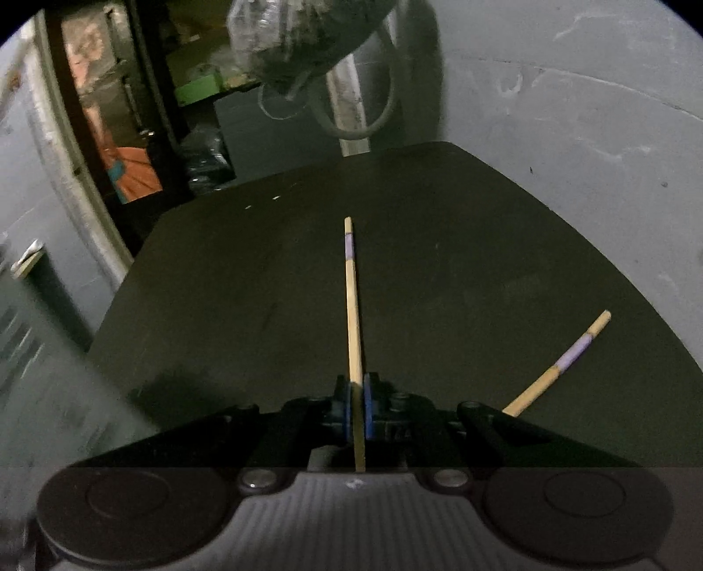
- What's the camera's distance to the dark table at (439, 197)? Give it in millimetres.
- 322mm.
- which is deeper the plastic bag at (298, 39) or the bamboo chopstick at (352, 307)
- The plastic bag.
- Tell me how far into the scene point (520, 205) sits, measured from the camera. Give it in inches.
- 11.4in.
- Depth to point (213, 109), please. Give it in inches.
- 57.3in.
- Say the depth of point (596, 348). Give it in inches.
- 6.4in.
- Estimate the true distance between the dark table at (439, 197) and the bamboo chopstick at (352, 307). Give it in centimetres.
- 17.8cm.
